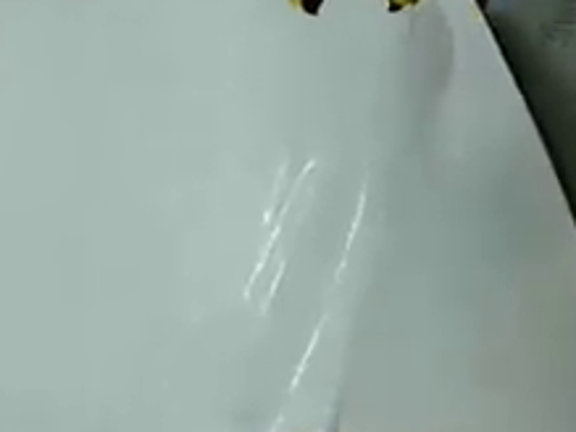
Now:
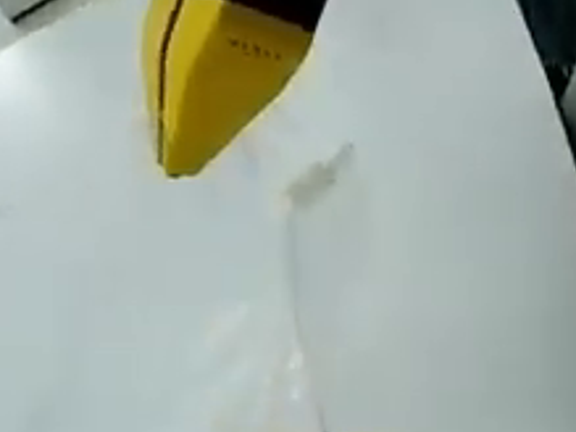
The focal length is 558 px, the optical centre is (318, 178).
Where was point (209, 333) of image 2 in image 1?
[166, 274]
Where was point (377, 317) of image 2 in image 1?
[333, 234]
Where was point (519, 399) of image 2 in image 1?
[484, 295]
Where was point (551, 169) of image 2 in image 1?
[481, 79]
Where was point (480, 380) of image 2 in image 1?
[444, 282]
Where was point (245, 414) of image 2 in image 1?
[219, 349]
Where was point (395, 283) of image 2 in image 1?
[346, 199]
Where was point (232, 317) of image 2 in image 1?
[188, 255]
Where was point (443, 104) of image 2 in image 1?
[366, 24]
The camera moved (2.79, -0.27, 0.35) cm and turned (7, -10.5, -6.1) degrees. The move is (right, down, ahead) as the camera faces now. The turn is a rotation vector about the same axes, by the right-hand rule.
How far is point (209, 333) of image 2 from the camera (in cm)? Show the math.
Match in image 1: (166, 274)
Lens distortion: too large to triangulate
Estimated depth ~ 34.0 cm
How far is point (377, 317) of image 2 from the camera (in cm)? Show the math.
Match in image 1: (333, 234)
Lens distortion: small
Without the rotation = (333, 234) rotated by (-7, 10.5, 6.1) degrees = (428, 313)
Disparity in x = 428 - 377 = 51 px
Pixels from centre = 428 - 318 = 110 px
Depth = (focal length * move right - pixels from centre * move ahead) / disparity = (558 * 2.79 - 110 * 0.35) / 51 = (1556.82 - 38.5) / 51 = 1518.32 / 51 = 29.8 cm
